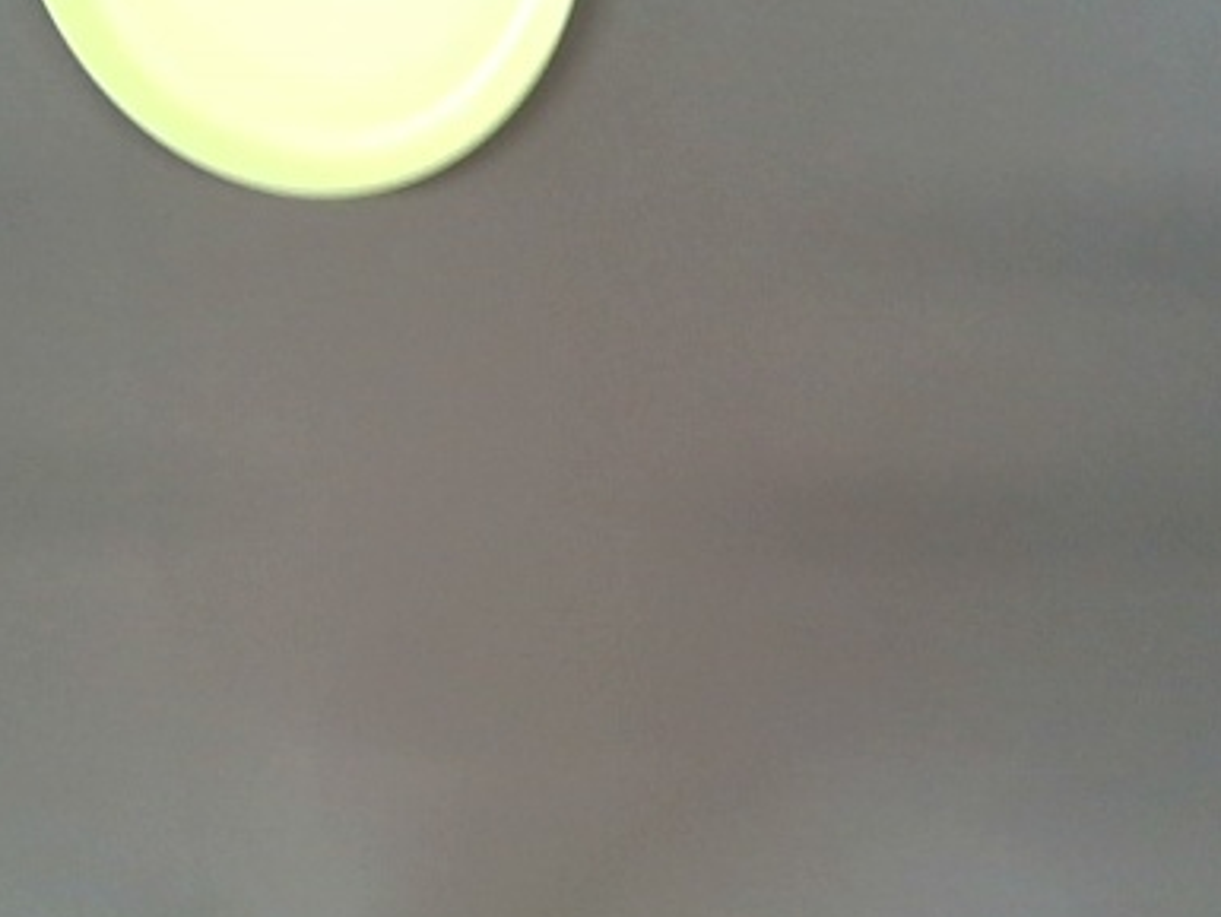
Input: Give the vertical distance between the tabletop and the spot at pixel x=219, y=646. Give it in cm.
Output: 0.0 cm
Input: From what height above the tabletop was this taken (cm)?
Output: 46.5 cm
